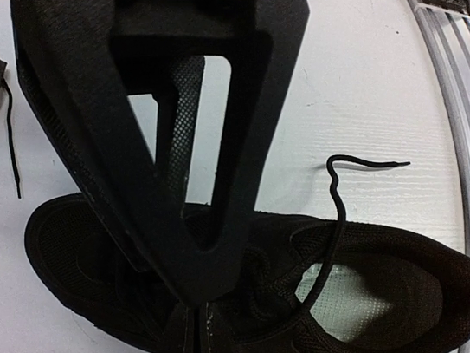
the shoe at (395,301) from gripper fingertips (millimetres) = 116
